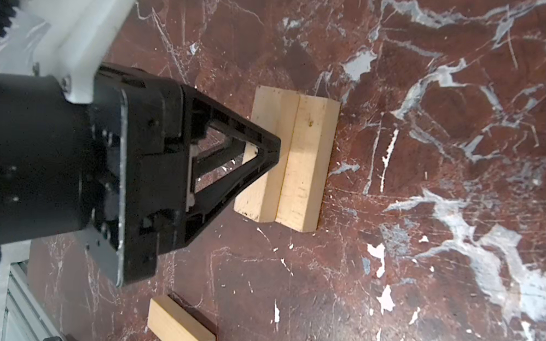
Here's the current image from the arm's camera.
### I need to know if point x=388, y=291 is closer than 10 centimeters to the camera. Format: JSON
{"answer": false}

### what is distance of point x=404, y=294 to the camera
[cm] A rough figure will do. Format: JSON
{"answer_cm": 18}

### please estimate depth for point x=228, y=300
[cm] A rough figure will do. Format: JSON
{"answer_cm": 28}

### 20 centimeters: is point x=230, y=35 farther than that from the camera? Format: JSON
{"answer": true}

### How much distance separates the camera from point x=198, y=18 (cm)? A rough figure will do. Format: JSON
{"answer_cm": 33}

